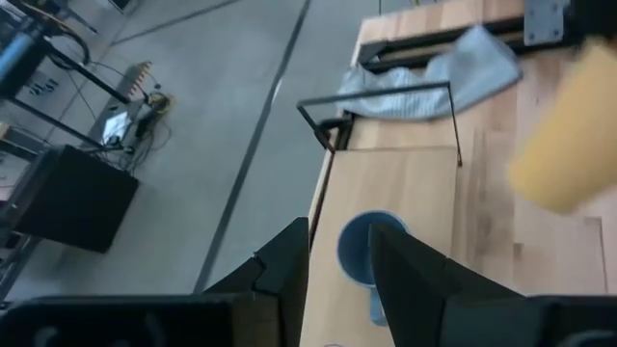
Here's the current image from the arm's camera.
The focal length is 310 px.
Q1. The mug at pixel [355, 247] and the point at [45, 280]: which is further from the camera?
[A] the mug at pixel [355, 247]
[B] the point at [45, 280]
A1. [B]

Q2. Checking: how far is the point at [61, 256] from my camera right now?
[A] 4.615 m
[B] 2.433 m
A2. [B]

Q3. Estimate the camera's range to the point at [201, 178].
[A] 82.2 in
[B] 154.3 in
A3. [A]

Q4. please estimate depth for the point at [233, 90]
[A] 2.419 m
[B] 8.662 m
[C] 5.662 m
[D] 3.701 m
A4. [A]

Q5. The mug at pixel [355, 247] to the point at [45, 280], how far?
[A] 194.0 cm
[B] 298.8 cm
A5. [B]

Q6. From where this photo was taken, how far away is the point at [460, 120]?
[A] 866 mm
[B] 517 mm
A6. [B]

